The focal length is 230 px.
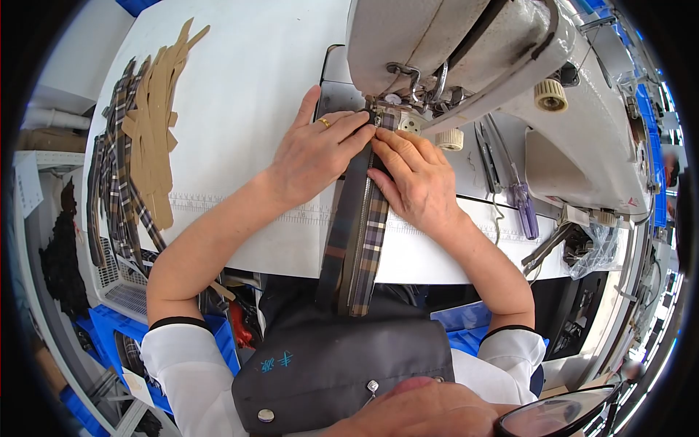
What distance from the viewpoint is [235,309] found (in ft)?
2.660

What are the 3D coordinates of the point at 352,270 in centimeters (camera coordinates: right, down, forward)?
(0.0, 5.6, 26.5)

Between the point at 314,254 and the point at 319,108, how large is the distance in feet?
0.564

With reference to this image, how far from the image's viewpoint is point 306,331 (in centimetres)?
23.4

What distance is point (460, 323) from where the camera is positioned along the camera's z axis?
2.007ft

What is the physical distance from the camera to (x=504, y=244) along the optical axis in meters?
0.295

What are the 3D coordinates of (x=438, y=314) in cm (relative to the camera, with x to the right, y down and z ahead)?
(26.3, 27.8, 60.9)

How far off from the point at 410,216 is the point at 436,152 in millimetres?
76

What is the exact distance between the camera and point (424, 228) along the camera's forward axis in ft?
0.794

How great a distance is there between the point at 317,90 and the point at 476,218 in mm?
260

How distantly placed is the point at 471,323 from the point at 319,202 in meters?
0.666

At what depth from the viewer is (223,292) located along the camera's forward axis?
506 mm

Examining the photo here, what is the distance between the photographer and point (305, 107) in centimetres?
18.4

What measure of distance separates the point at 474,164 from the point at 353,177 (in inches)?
6.80

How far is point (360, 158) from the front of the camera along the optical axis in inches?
9.00

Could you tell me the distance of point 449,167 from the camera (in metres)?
0.226

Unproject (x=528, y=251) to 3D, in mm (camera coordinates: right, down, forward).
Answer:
(314, 50, 306)

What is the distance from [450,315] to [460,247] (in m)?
0.482
